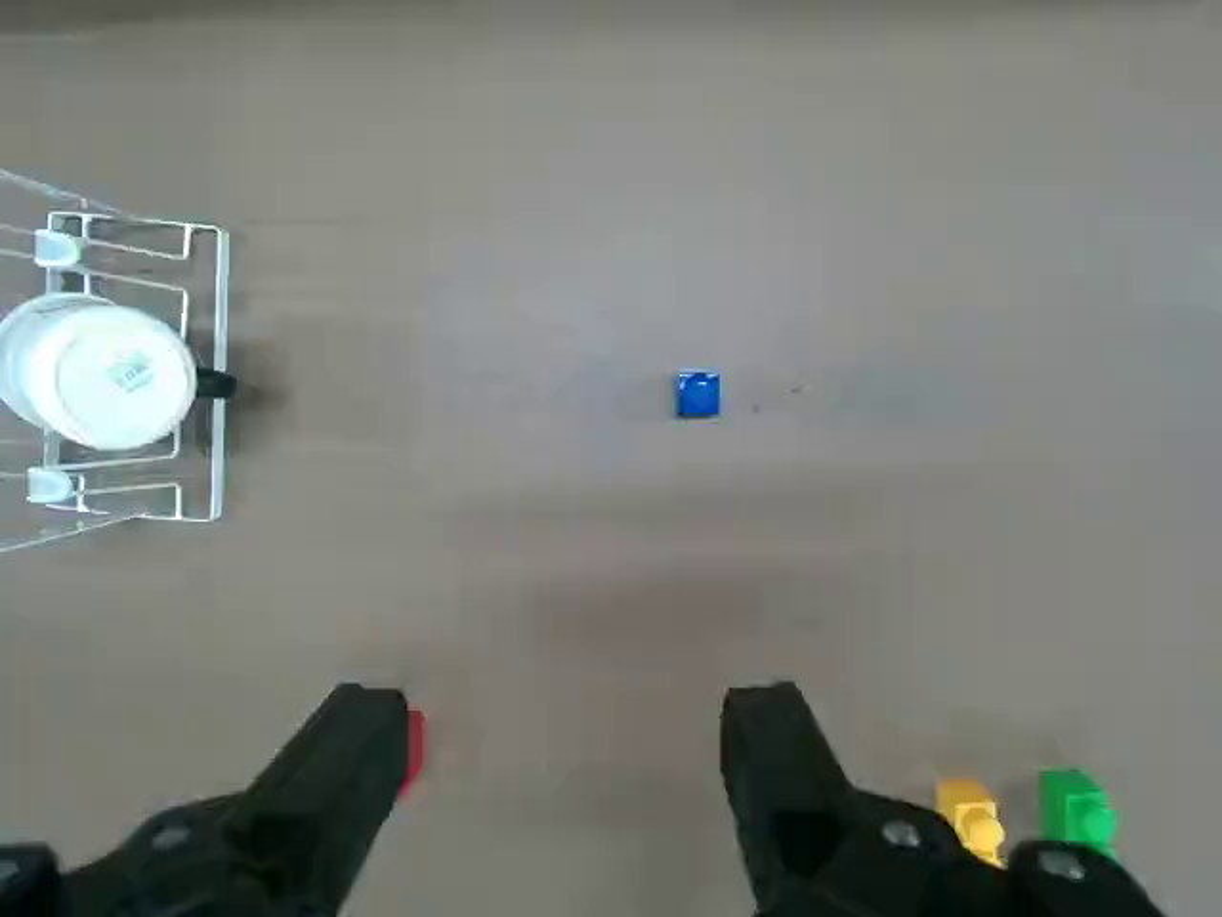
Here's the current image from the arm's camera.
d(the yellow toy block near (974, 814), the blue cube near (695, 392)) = 394 millimetres
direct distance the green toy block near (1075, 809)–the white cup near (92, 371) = 752 millimetres
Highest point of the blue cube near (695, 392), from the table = 44 millimetres
